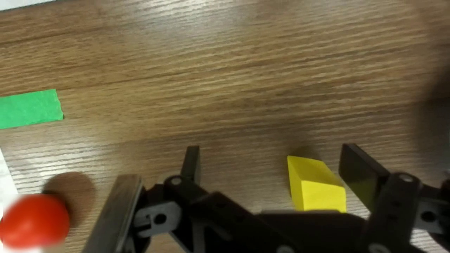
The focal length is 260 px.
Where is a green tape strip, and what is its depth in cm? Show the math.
Position in the image: (32, 109)
Endpoints: (27, 92), (32, 124)
Span in pixels = sqrt((32 - 27)^2 + (124 - 92)^2) = 32 px
Physical span ≈ 2.4 cm
Distance from the camera = focal length * physical span / span in pixels = 260 * 2.4 / 32 = 19.5 cm
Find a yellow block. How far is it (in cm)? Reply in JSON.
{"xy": [316, 186], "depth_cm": 16.1}
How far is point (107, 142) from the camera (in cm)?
20.1
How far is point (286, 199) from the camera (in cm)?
20.8
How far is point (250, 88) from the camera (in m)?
0.19
